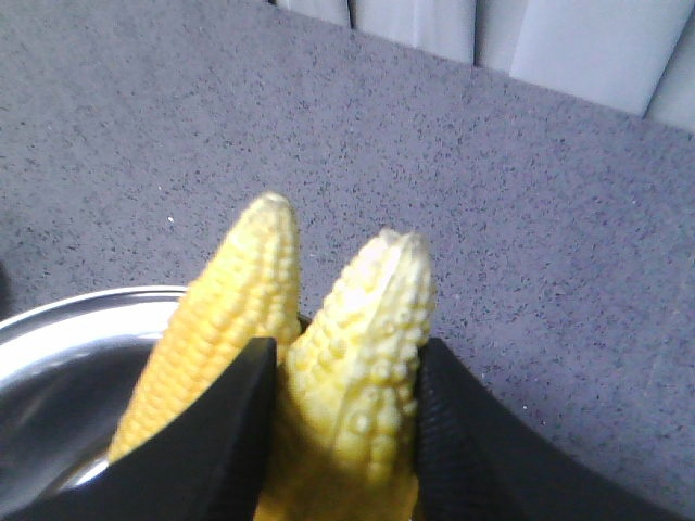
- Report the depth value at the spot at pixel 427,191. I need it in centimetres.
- 38.1 centimetres
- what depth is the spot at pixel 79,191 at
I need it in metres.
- 0.417 metres
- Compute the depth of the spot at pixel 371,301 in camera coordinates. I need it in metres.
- 0.116 metres
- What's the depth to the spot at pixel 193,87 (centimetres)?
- 47.2 centimetres
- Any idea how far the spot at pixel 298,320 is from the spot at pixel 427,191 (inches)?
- 9.3 inches
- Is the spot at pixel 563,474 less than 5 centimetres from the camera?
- Nope
